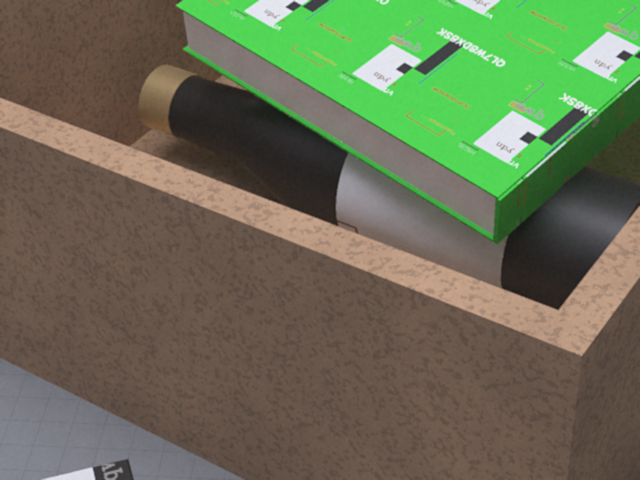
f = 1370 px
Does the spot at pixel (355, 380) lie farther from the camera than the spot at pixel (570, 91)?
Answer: no
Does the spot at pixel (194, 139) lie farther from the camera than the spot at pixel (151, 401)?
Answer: yes
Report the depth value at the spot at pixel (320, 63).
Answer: Somewhere near 53.5 centimeters.
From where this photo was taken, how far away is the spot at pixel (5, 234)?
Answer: 49.1 centimeters, roughly.
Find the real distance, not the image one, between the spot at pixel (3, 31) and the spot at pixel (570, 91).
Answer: About 22.7 centimeters apart.
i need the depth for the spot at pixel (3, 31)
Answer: Its depth is about 55.3 centimeters.
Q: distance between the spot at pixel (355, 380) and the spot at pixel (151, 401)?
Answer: 10.5 centimeters or so.
